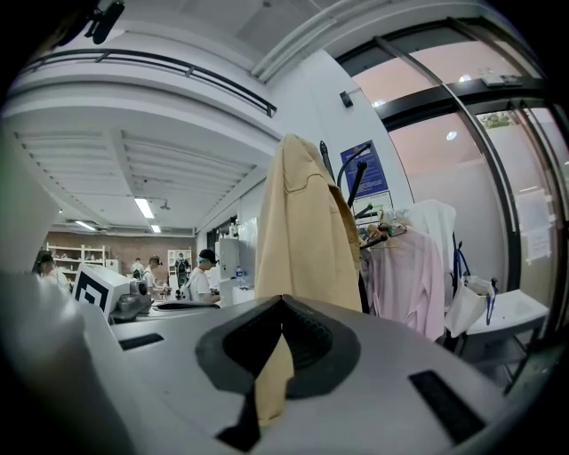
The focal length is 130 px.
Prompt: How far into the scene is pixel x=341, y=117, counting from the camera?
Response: ~104.1 cm

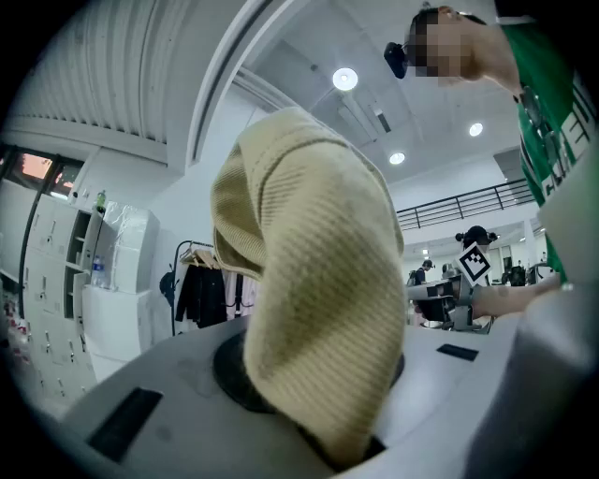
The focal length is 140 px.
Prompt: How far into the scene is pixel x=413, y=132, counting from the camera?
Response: ~279.7 cm

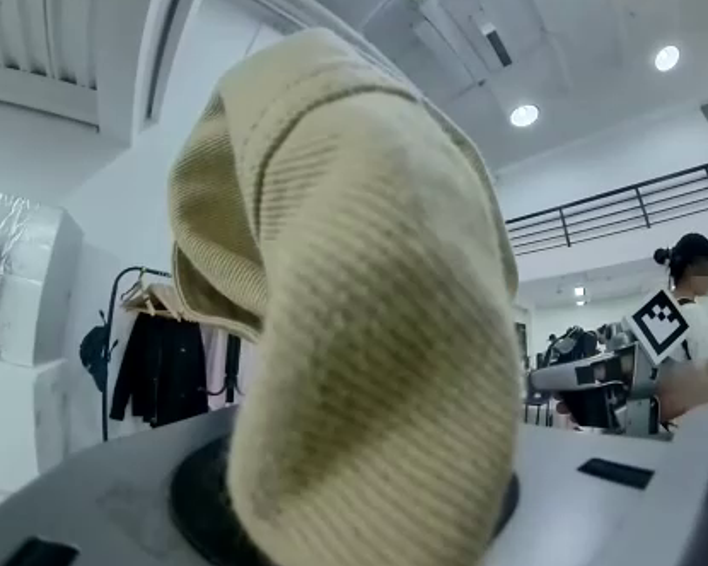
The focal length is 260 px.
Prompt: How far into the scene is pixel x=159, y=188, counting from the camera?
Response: ~132.1 cm

